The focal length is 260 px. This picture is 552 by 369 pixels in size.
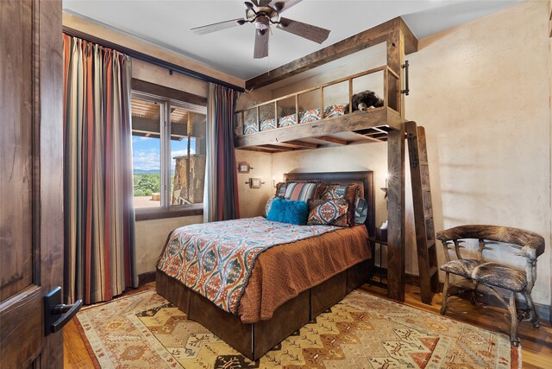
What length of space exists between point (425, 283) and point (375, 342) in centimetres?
103

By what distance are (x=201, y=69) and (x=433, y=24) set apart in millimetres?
3051

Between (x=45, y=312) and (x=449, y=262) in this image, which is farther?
(x=449, y=262)

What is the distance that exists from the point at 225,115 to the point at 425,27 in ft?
9.23

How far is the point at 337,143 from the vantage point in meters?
3.81

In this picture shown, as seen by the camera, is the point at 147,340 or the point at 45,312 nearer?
the point at 45,312

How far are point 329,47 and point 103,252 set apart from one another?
12.0 ft

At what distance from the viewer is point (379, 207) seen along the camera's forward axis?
3498 mm

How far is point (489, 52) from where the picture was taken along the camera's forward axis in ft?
8.76

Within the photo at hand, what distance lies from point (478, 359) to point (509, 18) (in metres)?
3.11

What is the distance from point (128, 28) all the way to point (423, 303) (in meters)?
4.42

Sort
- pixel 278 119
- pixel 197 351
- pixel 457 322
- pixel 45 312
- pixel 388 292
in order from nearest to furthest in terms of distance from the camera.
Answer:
pixel 45 312
pixel 197 351
pixel 457 322
pixel 388 292
pixel 278 119

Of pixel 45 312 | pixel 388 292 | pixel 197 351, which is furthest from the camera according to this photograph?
pixel 388 292

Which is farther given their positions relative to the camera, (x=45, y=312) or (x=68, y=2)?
(x=68, y=2)

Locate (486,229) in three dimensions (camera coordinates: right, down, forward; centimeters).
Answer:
(209, 45, 255)

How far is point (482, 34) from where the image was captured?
2.71 m

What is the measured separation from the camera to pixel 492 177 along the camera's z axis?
2.65 meters

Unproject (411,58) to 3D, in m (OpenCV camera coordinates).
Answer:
(1.70, -1.57, 3.20)

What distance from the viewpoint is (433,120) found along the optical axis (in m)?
3.04

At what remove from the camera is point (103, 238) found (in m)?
2.81

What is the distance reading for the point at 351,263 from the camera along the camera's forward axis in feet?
9.11

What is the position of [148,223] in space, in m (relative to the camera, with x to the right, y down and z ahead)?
(-1.65, 0.50, 3.33)

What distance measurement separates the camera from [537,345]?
1.95m
